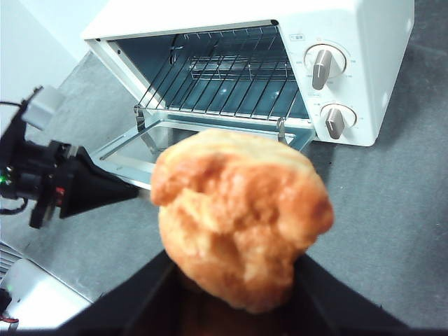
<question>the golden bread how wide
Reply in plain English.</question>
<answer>Measured across, the golden bread comes to 0.046 meters.</answer>
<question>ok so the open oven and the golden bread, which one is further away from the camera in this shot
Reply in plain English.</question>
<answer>Comparing the golden bread and the open oven, the more distant object is the open oven.</answer>
